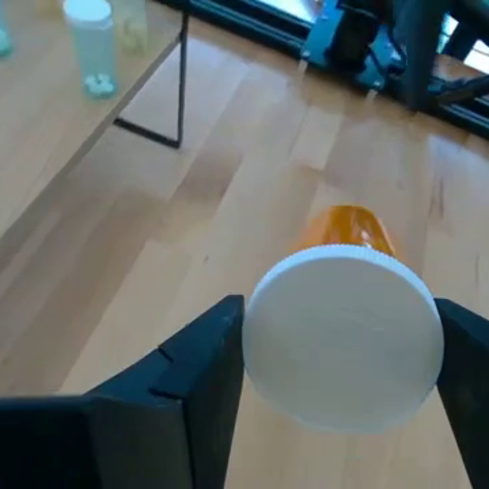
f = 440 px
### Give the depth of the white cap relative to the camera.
Roughly 9.7 centimeters.

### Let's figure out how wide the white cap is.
Roughly 4.6 centimeters.

